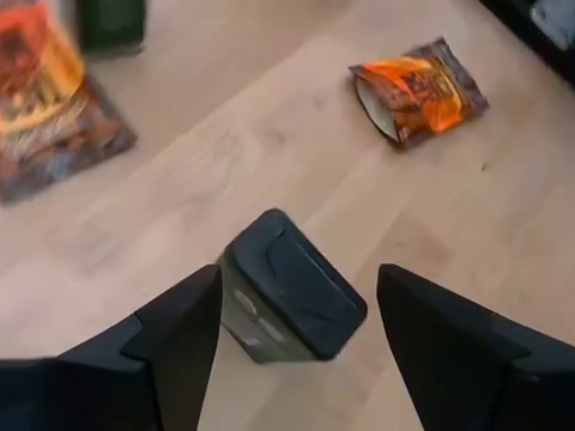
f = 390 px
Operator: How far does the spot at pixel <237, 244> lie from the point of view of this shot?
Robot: 0.143 metres
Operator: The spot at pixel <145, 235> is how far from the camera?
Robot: 0.213 metres
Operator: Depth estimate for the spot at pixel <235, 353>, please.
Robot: 0.209 metres
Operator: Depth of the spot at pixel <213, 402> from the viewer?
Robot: 0.197 metres
